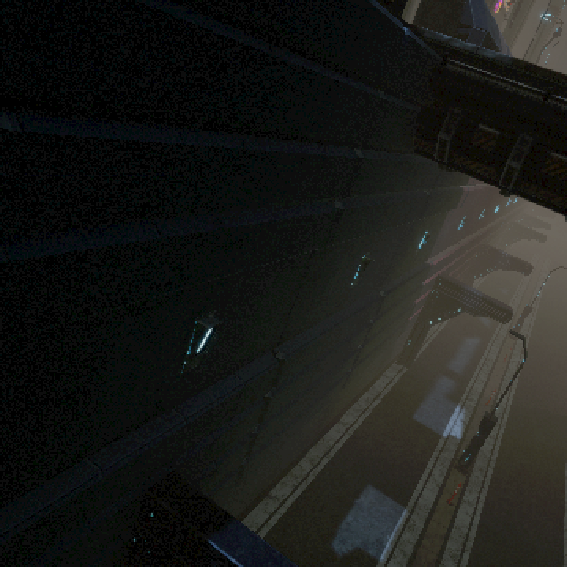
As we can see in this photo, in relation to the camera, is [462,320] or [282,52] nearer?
[282,52]

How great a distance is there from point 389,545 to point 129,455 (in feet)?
34.2

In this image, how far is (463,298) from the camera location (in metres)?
22.0

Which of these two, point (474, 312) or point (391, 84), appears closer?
point (391, 84)

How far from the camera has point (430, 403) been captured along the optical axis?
21799 mm

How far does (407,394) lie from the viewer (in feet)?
71.8

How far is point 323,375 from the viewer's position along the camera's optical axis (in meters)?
13.4

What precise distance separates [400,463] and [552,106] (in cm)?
1315

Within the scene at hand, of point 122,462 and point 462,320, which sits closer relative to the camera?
point 122,462

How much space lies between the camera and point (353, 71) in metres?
6.95

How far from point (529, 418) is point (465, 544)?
10.8 m

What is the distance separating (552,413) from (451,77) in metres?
21.7

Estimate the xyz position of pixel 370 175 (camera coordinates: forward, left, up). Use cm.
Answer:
(902, -159, 192)

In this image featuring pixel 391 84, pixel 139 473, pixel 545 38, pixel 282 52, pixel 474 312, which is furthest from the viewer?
pixel 545 38

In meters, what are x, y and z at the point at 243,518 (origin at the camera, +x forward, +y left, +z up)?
(13.37, 1.04, -6.32)

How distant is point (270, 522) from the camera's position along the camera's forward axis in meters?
13.5

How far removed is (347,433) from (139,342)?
45.0 ft

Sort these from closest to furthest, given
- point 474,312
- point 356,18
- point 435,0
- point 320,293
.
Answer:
point 356,18 → point 320,293 → point 435,0 → point 474,312

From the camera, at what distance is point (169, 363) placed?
21.7 feet

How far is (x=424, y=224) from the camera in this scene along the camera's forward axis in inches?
624

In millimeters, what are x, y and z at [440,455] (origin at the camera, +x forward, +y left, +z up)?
(18552, -5986, -6558)

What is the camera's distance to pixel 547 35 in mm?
42050

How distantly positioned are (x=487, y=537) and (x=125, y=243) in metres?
15.8
